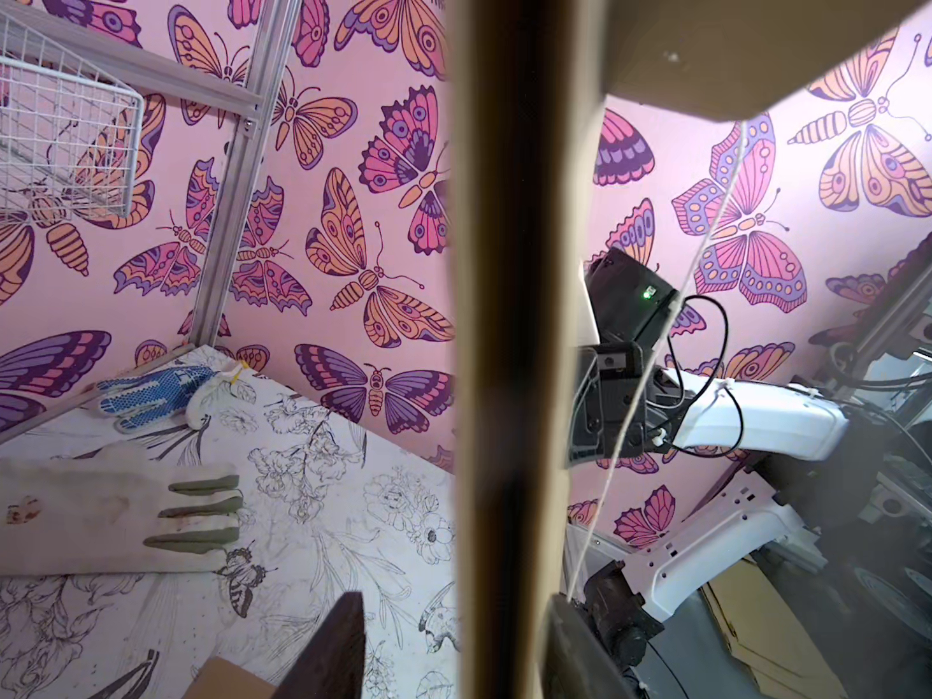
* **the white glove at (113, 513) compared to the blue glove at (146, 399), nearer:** the white glove
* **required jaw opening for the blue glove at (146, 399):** 69 mm
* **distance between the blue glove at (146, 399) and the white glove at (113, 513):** 192 mm
